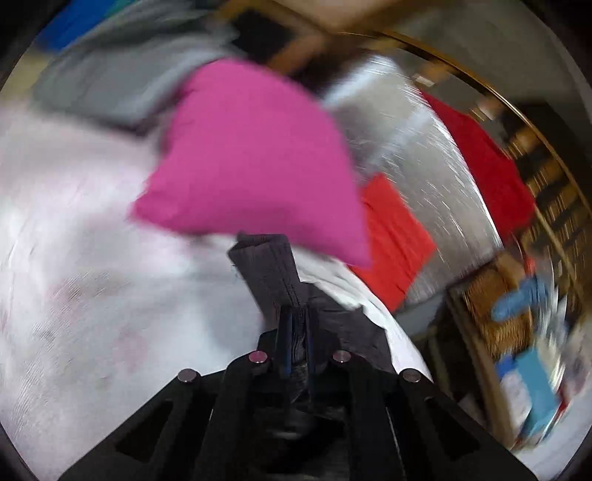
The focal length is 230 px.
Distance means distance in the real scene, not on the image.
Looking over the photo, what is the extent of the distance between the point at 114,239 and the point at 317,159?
0.306 meters

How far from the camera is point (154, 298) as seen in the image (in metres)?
0.184

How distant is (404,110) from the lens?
0.629 meters

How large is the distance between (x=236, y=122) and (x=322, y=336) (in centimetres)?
27.6

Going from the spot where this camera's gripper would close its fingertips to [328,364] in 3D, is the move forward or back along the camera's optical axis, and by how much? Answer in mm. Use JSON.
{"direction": "back", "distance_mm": 52}

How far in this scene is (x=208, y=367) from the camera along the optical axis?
18.6cm

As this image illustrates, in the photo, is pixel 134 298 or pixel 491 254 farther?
pixel 491 254

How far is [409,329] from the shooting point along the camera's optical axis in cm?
114.3

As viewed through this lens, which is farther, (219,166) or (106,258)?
(219,166)

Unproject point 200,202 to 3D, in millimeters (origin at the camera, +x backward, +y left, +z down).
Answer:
(-233, 108, -57)

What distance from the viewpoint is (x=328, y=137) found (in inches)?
15.15

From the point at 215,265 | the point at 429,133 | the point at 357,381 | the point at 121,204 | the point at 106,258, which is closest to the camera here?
the point at 357,381

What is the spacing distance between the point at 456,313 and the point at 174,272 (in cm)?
108.9

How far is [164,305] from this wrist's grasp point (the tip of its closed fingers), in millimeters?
142

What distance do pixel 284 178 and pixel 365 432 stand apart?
0.287 meters

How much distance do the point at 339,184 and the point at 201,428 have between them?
384 mm

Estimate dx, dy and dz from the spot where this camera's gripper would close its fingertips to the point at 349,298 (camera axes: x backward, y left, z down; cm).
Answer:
(-34.1, -11.4, 6.3)

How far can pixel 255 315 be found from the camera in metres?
0.279

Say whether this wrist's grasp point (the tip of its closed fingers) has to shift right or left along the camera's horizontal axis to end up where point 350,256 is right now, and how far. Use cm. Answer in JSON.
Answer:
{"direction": "right", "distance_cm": 10.0}

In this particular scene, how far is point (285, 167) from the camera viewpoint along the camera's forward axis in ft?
0.954

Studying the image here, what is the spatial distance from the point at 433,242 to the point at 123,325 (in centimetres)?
102.0

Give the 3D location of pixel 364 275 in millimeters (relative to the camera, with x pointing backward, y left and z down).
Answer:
(-706, -220, 73)

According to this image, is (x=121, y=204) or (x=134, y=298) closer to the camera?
(x=134, y=298)

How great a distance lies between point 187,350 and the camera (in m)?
0.180

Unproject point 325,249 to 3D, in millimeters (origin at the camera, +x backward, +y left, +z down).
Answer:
(-379, -49, -5)

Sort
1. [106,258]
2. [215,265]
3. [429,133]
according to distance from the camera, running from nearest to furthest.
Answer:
[106,258] → [215,265] → [429,133]

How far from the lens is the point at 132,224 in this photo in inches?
7.98
